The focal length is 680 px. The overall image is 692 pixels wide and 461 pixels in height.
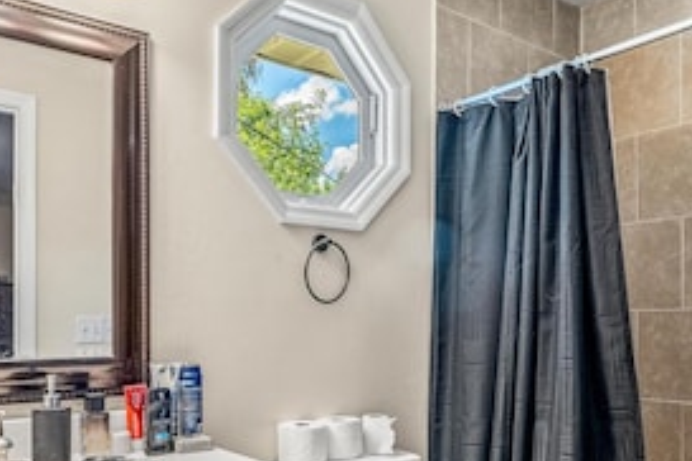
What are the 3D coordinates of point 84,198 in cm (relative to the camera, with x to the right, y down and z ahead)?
(-58, -6, 152)

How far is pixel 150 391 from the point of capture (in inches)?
58.3

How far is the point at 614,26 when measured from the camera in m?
2.69

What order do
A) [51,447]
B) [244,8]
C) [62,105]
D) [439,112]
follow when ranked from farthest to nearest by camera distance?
[439,112] → [244,8] → [62,105] → [51,447]

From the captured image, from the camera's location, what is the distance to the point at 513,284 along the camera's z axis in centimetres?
189

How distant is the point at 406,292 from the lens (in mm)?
2110

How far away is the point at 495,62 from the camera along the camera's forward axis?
2.45 metres

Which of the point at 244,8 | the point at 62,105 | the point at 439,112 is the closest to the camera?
the point at 62,105

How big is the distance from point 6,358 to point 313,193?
0.93 metres

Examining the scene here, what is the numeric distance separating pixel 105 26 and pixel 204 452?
976 millimetres

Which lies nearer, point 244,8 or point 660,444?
point 244,8

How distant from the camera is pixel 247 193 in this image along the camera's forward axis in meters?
1.78

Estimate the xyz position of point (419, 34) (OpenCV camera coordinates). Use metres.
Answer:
(0.22, -0.59, 2.25)

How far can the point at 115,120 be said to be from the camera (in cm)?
159

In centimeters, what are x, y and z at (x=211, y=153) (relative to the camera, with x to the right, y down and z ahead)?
(-34, -18, 173)

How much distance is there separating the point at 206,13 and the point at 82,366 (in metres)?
0.91

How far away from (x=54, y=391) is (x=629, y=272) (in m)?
2.00

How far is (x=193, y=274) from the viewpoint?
1.66 m

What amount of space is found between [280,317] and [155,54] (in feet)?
2.33

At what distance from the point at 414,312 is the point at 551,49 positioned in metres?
1.20

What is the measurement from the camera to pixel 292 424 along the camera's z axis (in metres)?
1.71

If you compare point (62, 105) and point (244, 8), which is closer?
point (62, 105)

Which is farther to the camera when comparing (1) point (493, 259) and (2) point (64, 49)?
(1) point (493, 259)
